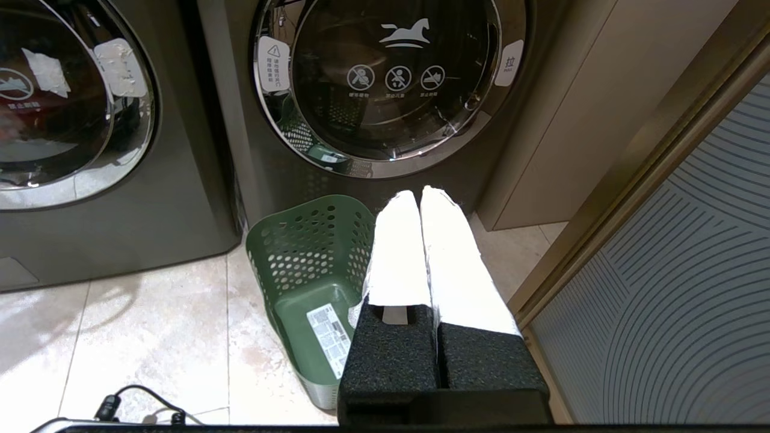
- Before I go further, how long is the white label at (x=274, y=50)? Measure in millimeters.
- close to 91 millimeters
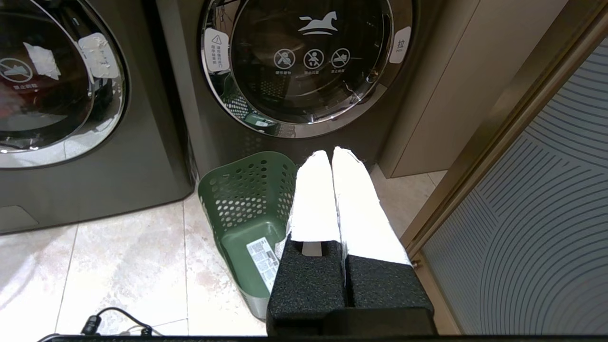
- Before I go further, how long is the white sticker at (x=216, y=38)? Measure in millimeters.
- close to 92 millimeters
